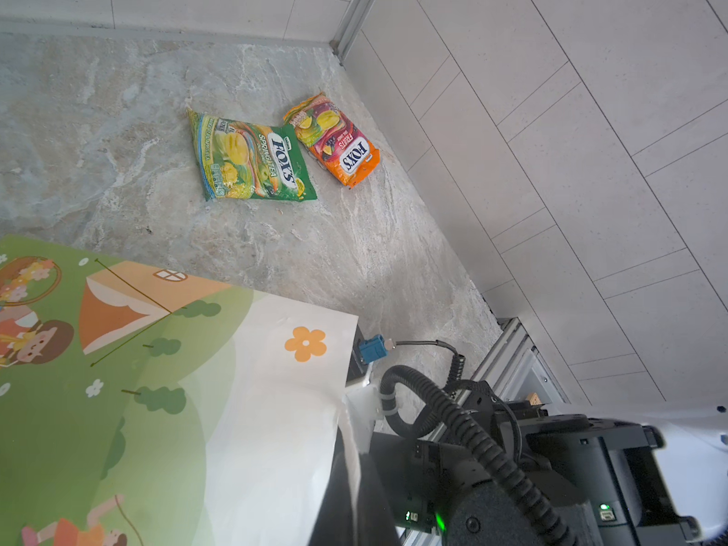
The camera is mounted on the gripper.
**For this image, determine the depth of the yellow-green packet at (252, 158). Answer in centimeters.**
43.6 centimeters, roughly.

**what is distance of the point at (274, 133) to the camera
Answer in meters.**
Estimated at 0.494 meters.

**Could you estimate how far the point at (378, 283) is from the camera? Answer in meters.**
The point at (378, 283) sits about 0.522 meters away.

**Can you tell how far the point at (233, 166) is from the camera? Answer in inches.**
16.4 inches.

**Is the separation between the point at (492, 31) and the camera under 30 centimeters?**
no

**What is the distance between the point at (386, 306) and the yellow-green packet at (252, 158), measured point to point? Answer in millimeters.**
approx 293 millimeters

